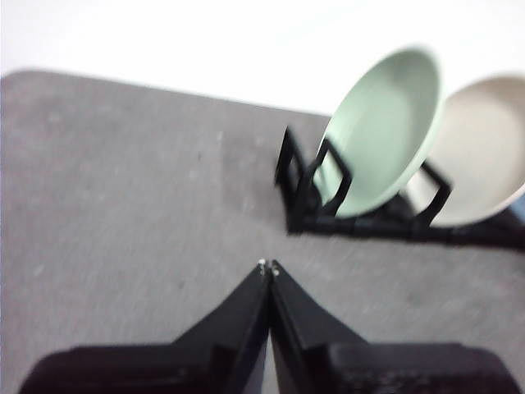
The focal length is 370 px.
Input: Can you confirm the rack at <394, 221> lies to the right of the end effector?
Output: Yep
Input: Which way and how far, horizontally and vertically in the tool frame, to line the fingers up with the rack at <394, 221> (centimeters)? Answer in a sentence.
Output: To line the gripper up with the rack at <394, 221> in its own frame, it should move 15.3 centimetres to the right and 11.3 centimetres down.
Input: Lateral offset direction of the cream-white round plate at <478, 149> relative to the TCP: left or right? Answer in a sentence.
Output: For alignment with the cream-white round plate at <478, 149>, the direction of travel is right.
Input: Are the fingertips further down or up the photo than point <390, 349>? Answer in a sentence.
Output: The fingertips are further up in the photo.
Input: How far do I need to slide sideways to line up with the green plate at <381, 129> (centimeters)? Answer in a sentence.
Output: I need to move sideways to line up with the green plate at <381, 129>, and the move is 13.7 centimetres to the right.
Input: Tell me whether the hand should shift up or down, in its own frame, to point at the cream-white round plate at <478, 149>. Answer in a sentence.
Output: In gripper coordinates, the vertical direction toward the cream-white round plate at <478, 149> is down.
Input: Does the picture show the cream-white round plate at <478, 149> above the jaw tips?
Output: Yep.
